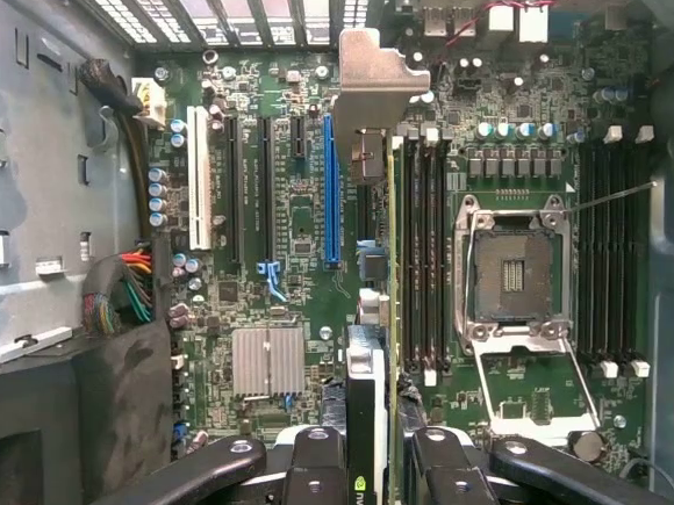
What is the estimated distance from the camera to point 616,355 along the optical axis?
28.5 centimetres

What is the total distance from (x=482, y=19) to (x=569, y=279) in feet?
0.557

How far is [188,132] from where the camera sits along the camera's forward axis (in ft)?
0.910

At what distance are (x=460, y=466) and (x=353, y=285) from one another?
202mm

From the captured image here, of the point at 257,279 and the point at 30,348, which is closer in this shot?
the point at 30,348

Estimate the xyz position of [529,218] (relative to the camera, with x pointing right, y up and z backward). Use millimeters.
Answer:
(123, 21, -289)

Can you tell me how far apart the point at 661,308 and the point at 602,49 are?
6.70 inches

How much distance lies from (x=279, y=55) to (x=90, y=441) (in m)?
0.235

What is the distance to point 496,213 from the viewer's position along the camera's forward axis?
0.286 metres

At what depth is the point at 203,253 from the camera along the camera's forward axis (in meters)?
0.290

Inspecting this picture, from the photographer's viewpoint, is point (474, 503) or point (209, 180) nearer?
point (474, 503)

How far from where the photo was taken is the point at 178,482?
0.084m

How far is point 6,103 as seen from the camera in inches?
7.01

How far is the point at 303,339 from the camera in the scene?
0.292 meters

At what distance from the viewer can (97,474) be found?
0.616 feet

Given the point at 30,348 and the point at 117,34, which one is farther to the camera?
the point at 117,34

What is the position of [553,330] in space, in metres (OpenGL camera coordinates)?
(0.139, -0.050, -0.289)
